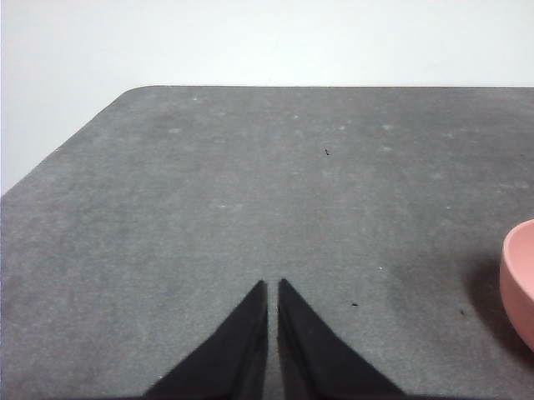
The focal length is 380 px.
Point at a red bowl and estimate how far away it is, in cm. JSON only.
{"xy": [519, 279], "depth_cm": 21.1}
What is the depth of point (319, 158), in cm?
46.1
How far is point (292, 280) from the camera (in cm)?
28.9
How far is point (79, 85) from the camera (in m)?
0.706
